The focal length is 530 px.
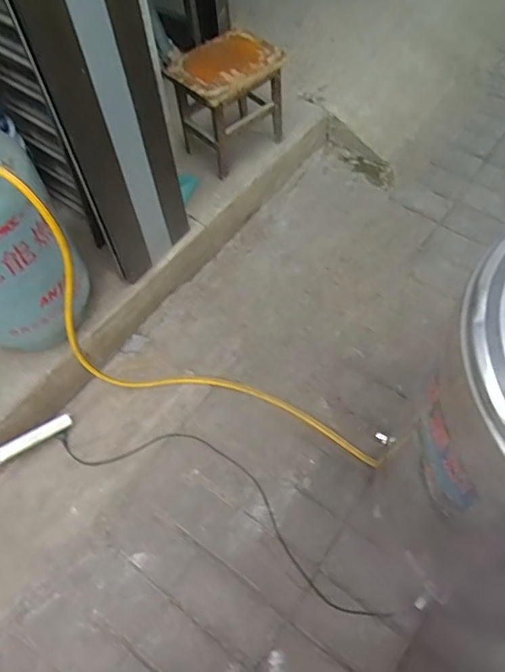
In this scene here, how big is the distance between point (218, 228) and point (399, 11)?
117.5 centimetres

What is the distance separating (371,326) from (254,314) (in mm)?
357

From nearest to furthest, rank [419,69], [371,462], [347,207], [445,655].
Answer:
[445,655], [371,462], [347,207], [419,69]

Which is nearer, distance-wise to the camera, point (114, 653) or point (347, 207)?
point (114, 653)

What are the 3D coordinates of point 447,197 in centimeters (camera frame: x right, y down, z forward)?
(70.5, -50.0, 192.5)

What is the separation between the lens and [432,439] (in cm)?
75.5

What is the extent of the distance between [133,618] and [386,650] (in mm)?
571

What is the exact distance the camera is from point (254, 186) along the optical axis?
5.651 feet

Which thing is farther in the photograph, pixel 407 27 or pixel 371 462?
pixel 407 27

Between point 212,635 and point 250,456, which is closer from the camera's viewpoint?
point 212,635

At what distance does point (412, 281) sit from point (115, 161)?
980mm

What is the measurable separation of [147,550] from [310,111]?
4.848ft

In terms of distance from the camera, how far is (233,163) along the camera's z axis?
1.66 metres

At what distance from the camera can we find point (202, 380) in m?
1.50

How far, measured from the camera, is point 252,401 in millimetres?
1485

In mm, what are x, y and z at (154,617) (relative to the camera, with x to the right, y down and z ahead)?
(-225, 644, 1218)

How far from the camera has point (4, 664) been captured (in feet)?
3.88

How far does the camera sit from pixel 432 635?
1.18 m

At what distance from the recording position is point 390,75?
1.97m

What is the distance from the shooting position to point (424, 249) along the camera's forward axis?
70.00 inches

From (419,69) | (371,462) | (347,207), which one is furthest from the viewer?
(419,69)

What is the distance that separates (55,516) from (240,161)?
1148 millimetres

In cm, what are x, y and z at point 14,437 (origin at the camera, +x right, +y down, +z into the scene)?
(-59.8, 25.6, 134.0)
